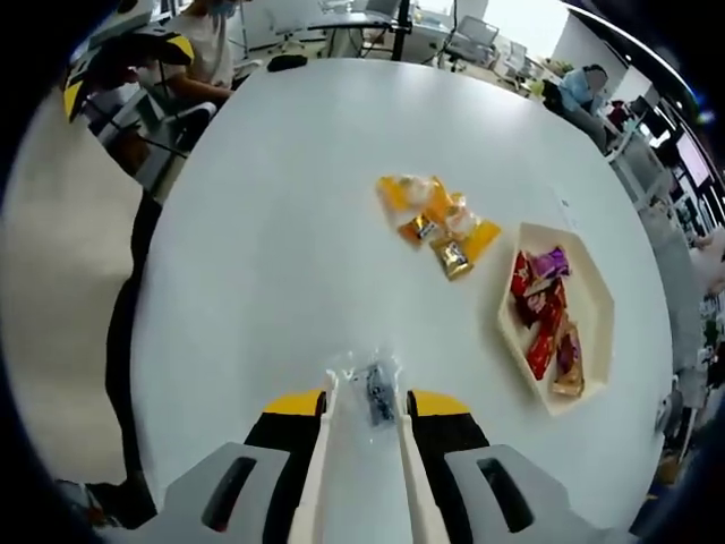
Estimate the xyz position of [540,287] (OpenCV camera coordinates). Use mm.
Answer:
(181, 9, 202)

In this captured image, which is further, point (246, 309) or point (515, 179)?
point (515, 179)

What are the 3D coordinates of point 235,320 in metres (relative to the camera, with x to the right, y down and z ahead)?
(-0.112, 0.035, 0.181)

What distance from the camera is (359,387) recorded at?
0.166m

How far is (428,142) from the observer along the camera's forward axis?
286mm

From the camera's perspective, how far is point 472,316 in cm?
19.8

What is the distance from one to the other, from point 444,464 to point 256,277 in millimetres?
195

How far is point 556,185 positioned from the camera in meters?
0.297

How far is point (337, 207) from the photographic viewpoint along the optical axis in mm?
229

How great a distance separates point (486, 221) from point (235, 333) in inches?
9.89

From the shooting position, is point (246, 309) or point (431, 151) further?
point (431, 151)

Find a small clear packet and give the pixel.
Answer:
[375,391]

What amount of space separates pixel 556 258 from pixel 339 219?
24.4cm

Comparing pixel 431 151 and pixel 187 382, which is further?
pixel 431 151

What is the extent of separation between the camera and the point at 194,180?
9.24 inches

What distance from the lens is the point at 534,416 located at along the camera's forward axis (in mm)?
165

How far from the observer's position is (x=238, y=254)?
0.203m

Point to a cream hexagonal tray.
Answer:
(591, 296)

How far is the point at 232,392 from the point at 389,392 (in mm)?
127
